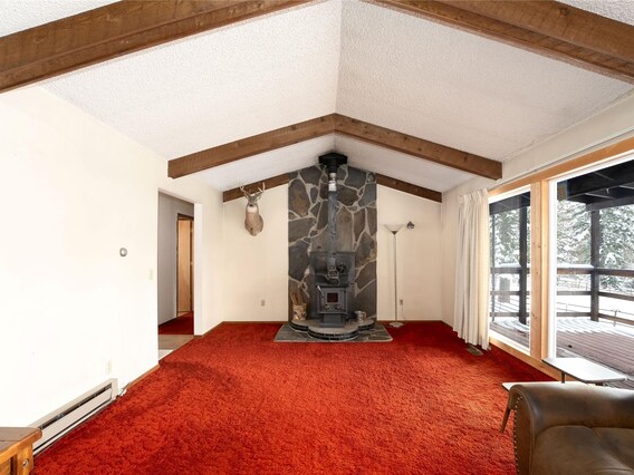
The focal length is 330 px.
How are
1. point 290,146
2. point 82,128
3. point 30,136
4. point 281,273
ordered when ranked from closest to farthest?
point 30,136 → point 82,128 → point 290,146 → point 281,273

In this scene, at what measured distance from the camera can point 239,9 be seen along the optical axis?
1775 mm

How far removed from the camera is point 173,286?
601 cm

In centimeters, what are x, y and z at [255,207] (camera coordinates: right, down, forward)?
(-98, -47, 530)

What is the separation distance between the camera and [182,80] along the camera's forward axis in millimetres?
2451

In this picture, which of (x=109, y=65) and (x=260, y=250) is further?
(x=260, y=250)

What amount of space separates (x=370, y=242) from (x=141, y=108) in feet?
13.1

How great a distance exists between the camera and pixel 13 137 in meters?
2.01

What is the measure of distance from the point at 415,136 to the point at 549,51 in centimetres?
202

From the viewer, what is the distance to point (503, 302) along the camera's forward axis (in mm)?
4339

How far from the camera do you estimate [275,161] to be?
4.92m

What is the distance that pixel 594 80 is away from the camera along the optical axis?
2163mm

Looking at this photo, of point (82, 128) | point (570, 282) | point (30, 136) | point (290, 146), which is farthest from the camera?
point (290, 146)

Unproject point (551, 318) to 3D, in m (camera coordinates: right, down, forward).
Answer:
(2.31, 0.80, 3.22)

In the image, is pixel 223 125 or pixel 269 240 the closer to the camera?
pixel 223 125

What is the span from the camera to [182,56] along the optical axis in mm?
2204

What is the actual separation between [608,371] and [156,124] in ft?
12.5

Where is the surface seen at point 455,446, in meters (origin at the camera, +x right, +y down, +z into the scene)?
(0.88, 1.32, 2.09)

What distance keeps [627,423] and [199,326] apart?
462cm

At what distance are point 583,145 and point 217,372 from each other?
389cm

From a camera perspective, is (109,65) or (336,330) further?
(336,330)

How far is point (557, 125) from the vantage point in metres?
2.78

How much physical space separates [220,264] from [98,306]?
2809 mm
